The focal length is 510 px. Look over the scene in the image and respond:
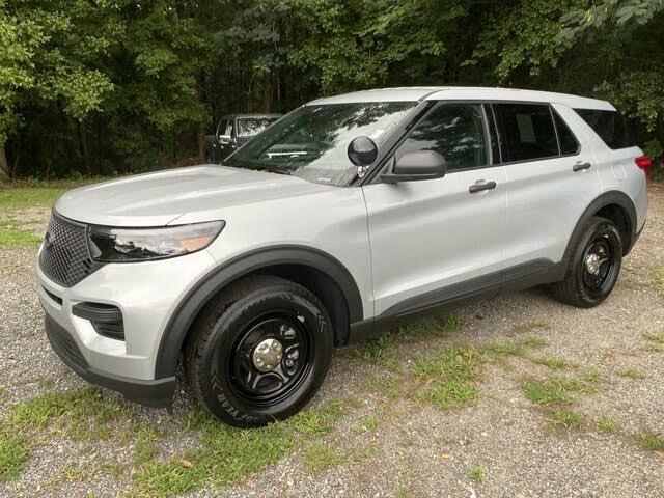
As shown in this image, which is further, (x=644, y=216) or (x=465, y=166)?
(x=644, y=216)

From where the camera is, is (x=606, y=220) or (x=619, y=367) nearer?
(x=619, y=367)

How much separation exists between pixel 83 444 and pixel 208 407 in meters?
0.68

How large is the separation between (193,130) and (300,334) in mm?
19697

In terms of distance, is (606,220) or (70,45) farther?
(70,45)

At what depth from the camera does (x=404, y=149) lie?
3.00m

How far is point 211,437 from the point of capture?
2580 mm

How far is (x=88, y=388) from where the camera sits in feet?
9.88

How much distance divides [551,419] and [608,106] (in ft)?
9.82

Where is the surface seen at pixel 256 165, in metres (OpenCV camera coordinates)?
(-0.50, -0.55, 3.34)

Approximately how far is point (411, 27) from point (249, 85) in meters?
11.2

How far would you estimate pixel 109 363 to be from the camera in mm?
2273

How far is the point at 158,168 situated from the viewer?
792 inches

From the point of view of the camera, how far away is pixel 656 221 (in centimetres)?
786

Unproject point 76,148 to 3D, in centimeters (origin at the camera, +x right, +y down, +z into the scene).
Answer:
(-998, -391, 1973)

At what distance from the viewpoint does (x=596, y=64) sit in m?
12.7

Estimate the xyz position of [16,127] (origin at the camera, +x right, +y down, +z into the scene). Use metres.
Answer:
(-9.08, -3.51, 14.54)

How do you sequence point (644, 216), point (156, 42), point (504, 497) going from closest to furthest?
point (504, 497), point (644, 216), point (156, 42)

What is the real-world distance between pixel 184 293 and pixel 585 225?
3.20 meters

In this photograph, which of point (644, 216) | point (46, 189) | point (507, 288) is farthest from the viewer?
point (46, 189)

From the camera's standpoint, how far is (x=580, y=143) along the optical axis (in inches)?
156

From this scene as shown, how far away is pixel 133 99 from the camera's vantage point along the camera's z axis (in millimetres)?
17297

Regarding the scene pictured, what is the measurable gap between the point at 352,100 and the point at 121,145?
1880 centimetres
